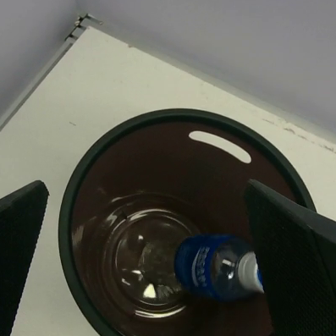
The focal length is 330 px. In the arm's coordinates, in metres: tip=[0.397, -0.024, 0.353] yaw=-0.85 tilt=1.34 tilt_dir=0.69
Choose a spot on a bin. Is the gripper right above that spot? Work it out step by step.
Bin: at (65, 216)
Going straight down, the gripper lands at: (122, 288)
Offset right in the image ≈ -0.047 m
Offset up in the image ≈ 0.022 m
Image right, in the arm's axes = (cos(yaw), sin(yaw)) = (cos(-0.85), sin(-0.85)) = (0.660, -0.751)
Image up, in the arm's axes = (-sin(yaw), cos(yaw)) = (0.751, 0.660)
Move = offset right × image right + offset up × image up = -0.047 × (0.660, -0.751) + 0.022 × (0.751, 0.660) = (-0.014, 0.050) m
New position = tip + move = (0.397, -0.024) + (-0.014, 0.050) = (0.383, 0.026) m
Length of the move = √((-0.014)² + 0.050²) = 0.052 m
Lined up (within 0.02 m)? 0.052 ≥ 0.02, so no
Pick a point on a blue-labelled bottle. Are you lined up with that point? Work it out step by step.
Blue-labelled bottle: at (213, 265)
Going straight down, the gripper lands at: (122, 288)
Offset right in the image ≈ 0.075 m
Offset up in the image ≈ -0.001 m
Image right, in the arm's axes = (cos(yaw), sin(yaw)) = (cos(-0.85), sin(-0.85)) = (0.660, -0.751)
Image up, in the arm's axes = (-sin(yaw), cos(yaw)) = (0.751, 0.660)
Move = offset right × image right + offset up × image up = 0.075 × (0.660, -0.751) + (-0.001) × (0.751, 0.660) = (0.049, -0.057) m
New position = tip + move = (0.397, -0.024) + (0.049, -0.057) = (0.446, -0.081) m
Length of the move = √(0.049² + (-0.057)²) = 0.075 m
Lined up (within 0.02 m)? 0.075 ≥ 0.02, so no
